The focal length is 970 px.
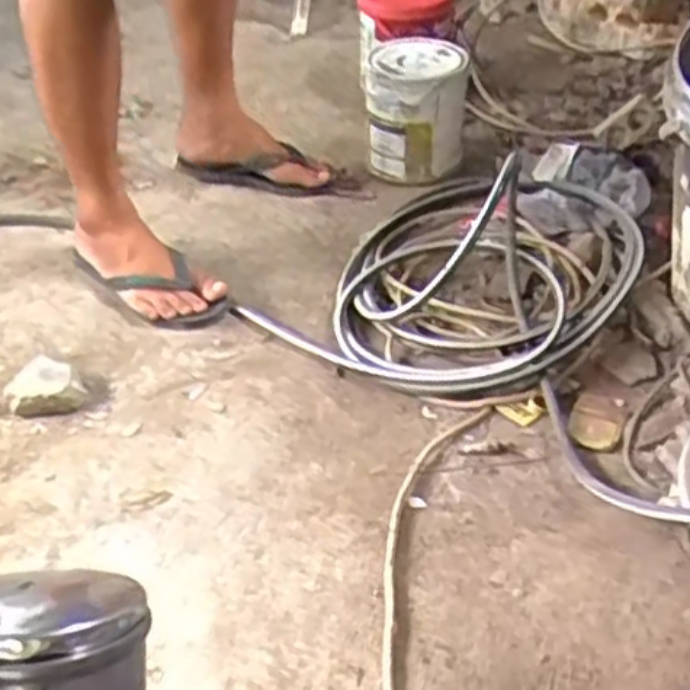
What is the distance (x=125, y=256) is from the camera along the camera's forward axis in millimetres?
1419

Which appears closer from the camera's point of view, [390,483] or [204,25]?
[390,483]

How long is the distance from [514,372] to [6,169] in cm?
112.1

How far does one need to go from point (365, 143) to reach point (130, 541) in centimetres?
111.6

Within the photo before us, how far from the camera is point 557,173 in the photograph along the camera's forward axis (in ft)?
5.594

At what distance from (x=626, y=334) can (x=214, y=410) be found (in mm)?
568

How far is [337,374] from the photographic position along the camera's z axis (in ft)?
4.333

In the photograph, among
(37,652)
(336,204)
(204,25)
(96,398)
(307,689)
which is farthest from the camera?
(336,204)

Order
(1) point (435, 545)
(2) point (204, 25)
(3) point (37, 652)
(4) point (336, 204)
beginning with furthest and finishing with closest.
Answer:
(4) point (336, 204), (2) point (204, 25), (1) point (435, 545), (3) point (37, 652)

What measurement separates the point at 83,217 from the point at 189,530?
603mm

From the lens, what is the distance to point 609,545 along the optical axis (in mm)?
1054

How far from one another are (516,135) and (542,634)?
1168 mm

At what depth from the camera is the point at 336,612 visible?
0.965m

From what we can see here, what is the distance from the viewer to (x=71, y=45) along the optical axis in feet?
4.097

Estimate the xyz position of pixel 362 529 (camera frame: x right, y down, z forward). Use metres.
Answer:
(0.020, 0.207, 1.073)

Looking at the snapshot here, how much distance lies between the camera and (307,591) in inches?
38.73

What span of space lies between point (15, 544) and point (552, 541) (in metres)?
0.592

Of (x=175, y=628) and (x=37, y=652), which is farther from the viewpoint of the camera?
(x=175, y=628)

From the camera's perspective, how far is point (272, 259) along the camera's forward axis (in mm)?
1557

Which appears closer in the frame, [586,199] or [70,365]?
[70,365]

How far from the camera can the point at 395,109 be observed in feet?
5.693

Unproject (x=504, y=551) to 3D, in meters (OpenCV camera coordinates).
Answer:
(0.177, 0.228, 1.052)

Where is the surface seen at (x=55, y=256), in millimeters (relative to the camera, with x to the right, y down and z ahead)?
(-451, -136, 1540)
